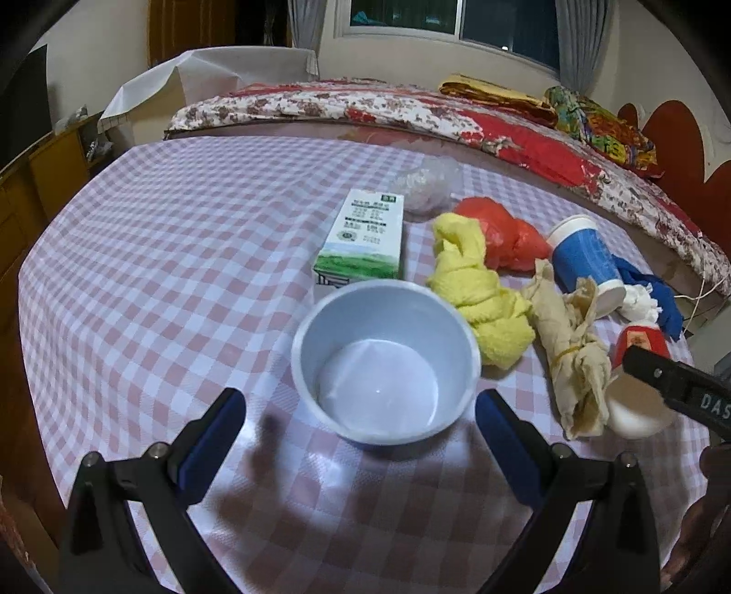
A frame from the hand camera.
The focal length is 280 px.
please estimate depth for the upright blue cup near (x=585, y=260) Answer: About 186 millimeters.
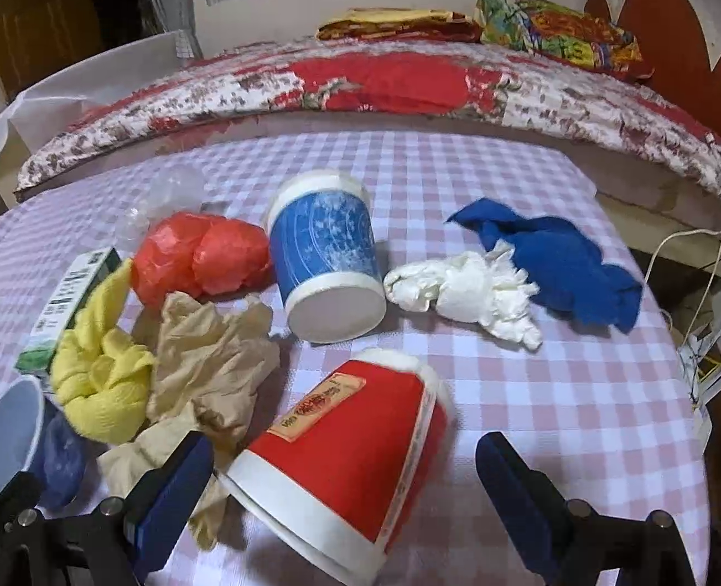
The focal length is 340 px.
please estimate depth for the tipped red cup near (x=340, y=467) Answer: About 92 millimeters.
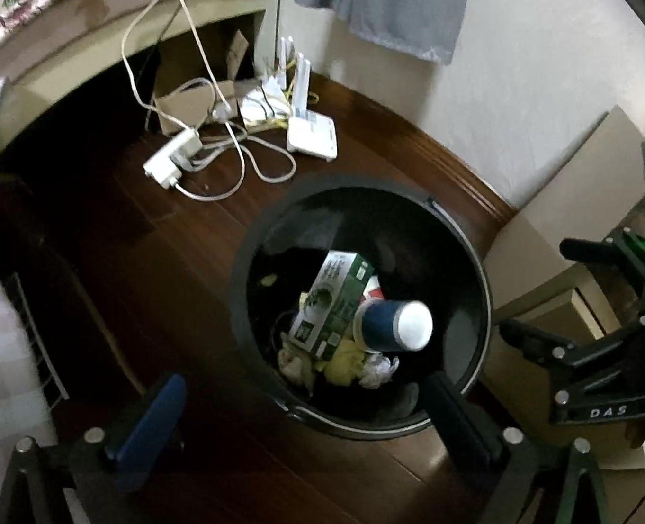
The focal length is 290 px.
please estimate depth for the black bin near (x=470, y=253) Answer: About 262 millimeters.
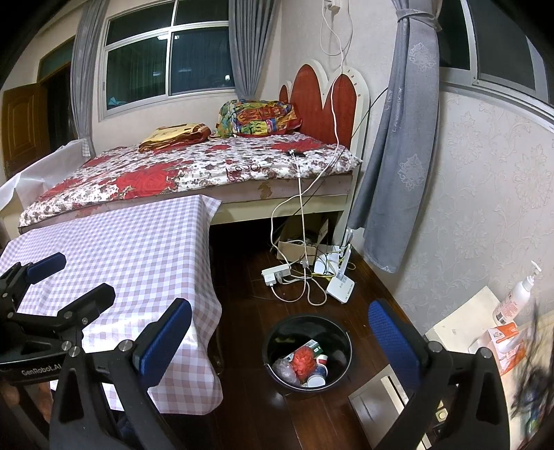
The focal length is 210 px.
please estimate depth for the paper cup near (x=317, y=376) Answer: About 507 millimeters.
